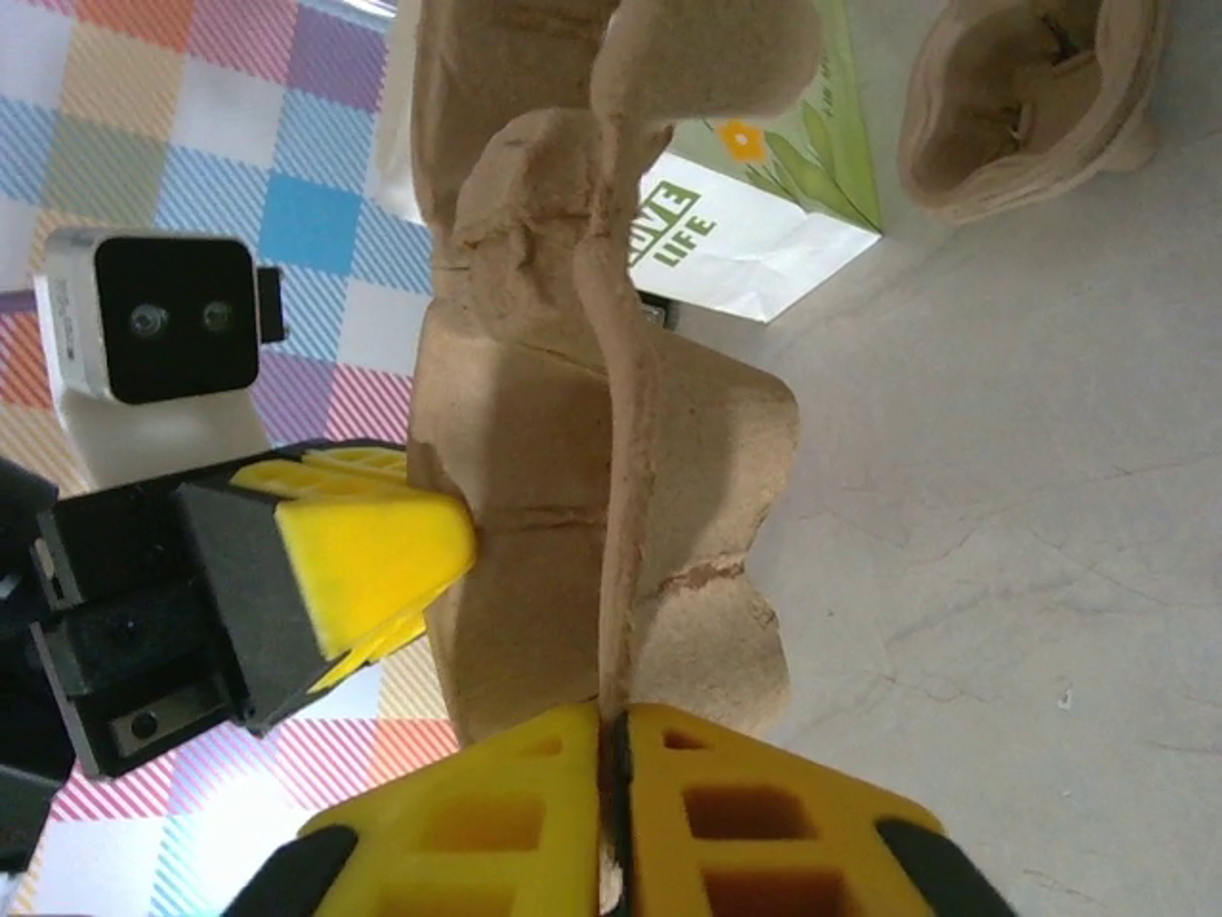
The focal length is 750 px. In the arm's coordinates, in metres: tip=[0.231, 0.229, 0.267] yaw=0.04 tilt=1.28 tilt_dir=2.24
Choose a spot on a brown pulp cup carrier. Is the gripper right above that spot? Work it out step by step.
Brown pulp cup carrier: at (1028, 90)
Where the gripper would land: right of the picture
Error right in the picture: about -0.037 m
Error up in the picture: about 0.278 m
Picture right, in the arm's axes = (cos(yaw), sin(yaw)) = (cos(0.04), sin(0.04)) = (0.999, 0.040)
Picture up, in the arm's axes = (-sin(yaw), cos(yaw)) = (-0.040, 0.999)
Move = error right * picture right + error up * picture up = -0.037 * (0.999, 0.040) + 0.278 * (-0.040, 0.999) = (-0.048, 0.276) m
Target = tip + move = (0.231, 0.229) + (-0.048, 0.276) = (0.183, 0.505) m
Distance to move = sqrt((-0.048)^2 + 0.276^2) = 0.280 m
Lined up (within 0.02 m)? 0.280 >= 0.02, so no
